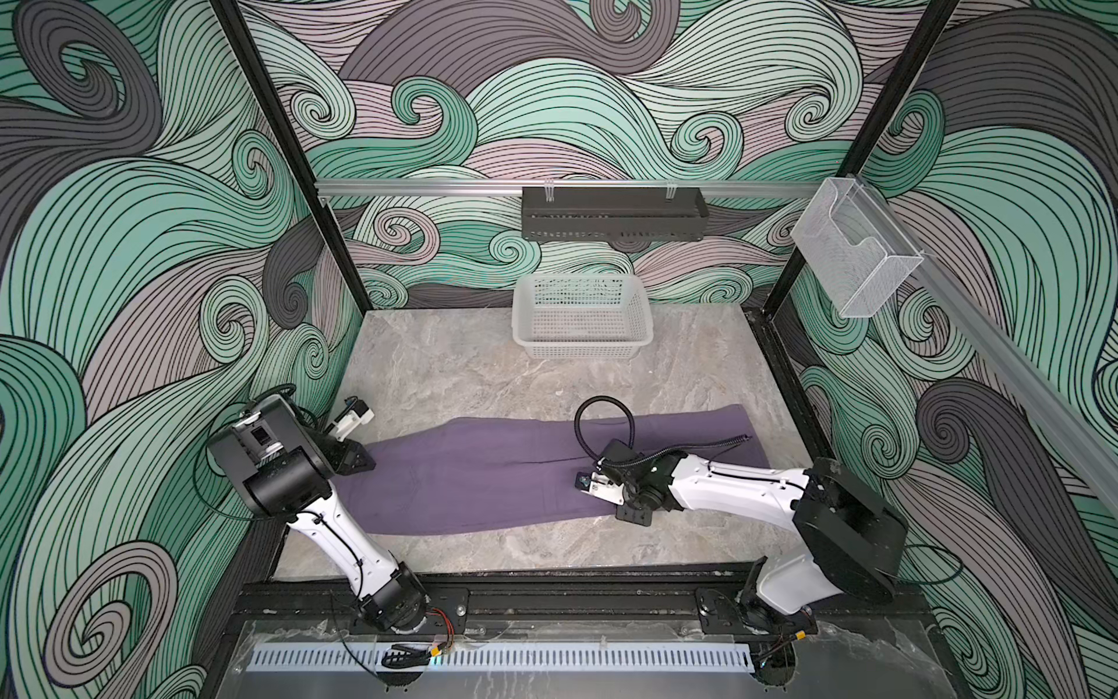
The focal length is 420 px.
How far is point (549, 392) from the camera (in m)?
1.06
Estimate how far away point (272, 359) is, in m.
0.87
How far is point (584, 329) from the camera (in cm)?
119.1
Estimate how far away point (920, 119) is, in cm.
77.5
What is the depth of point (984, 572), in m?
0.66
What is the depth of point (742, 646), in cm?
72.2
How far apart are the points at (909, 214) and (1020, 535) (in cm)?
55.3
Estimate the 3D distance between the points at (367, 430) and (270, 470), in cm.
46.7
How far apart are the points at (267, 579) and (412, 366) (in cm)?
52.7
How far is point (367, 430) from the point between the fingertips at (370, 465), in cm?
9.6
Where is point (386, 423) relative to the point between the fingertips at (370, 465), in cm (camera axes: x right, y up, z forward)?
0.5, 7.6, 8.2
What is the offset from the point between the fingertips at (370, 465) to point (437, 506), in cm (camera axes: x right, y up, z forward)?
16.0, -7.0, -5.2
